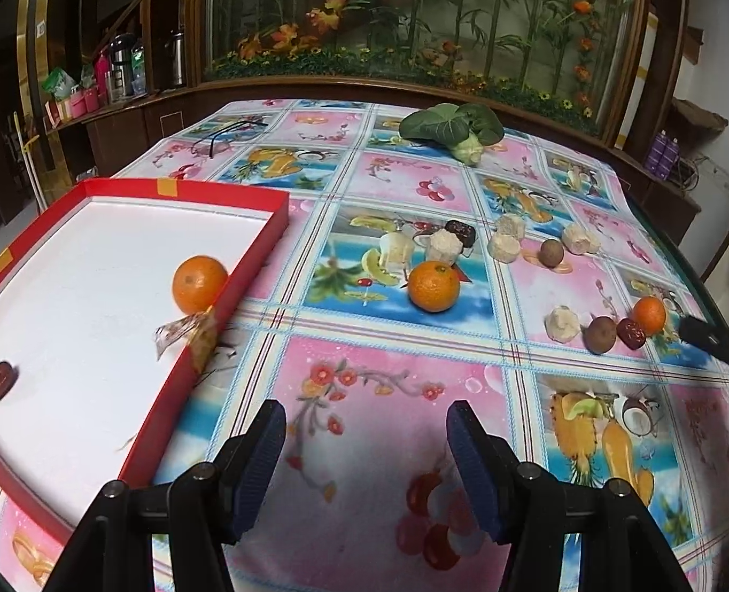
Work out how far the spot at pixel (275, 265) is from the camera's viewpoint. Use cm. 22.2
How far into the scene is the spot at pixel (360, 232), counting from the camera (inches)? 10.2
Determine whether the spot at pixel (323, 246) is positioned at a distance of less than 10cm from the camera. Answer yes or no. No.
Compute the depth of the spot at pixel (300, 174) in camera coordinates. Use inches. 13.0
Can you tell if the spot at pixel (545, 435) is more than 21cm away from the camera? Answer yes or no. No.
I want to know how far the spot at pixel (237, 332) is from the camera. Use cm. 17.7
